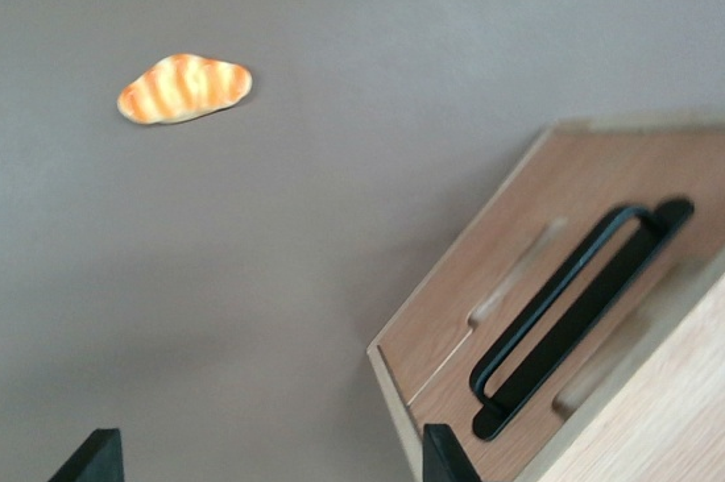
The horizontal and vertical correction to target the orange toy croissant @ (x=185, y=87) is 11.1cm to the left and 15.4cm up.
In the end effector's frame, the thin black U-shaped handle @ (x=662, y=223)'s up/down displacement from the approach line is 4.0cm up.
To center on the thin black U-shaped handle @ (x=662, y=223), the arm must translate right.
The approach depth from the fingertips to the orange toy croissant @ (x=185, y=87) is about 39.5cm.
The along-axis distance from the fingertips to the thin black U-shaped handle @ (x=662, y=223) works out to 16.9cm.
